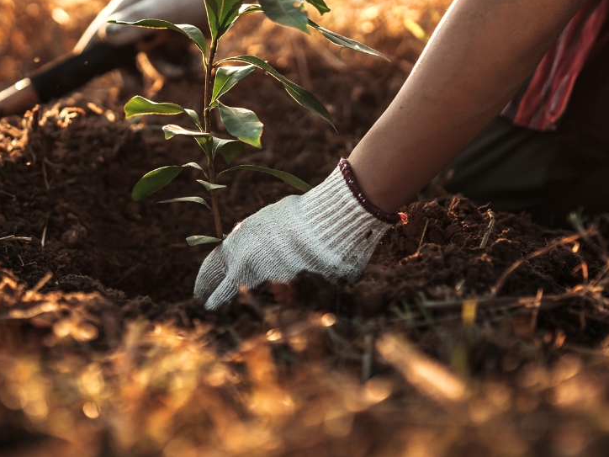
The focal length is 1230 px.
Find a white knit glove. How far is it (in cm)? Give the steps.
Location: (296, 241)
Opposite edges: (193, 284), (398, 215)
Size in pixels = √((398 - 193)² + (284 - 215)²) = 216 px
Real size ≈ 15.9 cm
Depth = focal length × real size / size in pixels = 1230 × 15.9 / 216 = 90.5 cm
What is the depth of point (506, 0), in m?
0.865
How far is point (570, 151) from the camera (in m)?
1.193
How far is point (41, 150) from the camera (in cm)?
107.5
